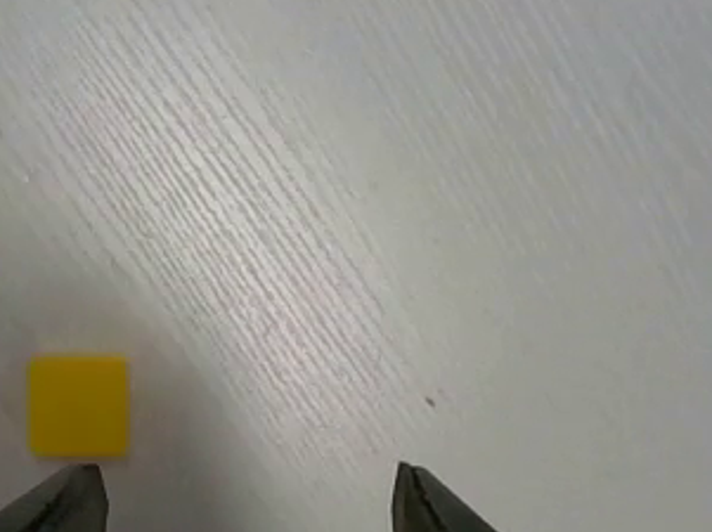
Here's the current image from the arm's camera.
**From where the camera sits, does the surface at (587, 299) lie nearer than the surface at (50, 412)?
(A) Yes
(B) No**
(B) No

**camera to the surface at (462, 157) distance pls
(A) 28 centimeters
(B) 48 centimeters**
(A) 28 centimeters

**In three-dimensional space, how far apart are the surface at (445, 192) and the surface at (587, 299)?
(A) 3 centimeters
(B) 1 centimeter
(C) 5 centimeters
(D) 11 centimeters**
(C) 5 centimeters

